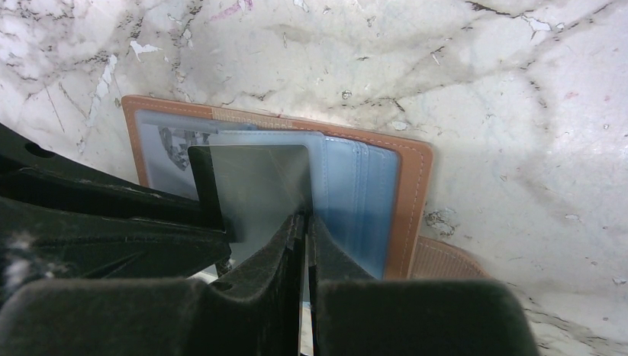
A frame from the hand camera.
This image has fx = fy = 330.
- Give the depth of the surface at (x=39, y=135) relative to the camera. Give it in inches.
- Roughly 9.3 inches.
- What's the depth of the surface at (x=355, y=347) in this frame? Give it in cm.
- Its depth is about 2.9 centimeters.
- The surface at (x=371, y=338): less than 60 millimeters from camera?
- yes
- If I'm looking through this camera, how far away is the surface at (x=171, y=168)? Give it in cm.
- Its depth is about 17.3 centimeters.
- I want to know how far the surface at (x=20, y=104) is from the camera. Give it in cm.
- 23.1 centimeters from the camera.
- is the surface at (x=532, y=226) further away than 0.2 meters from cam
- no
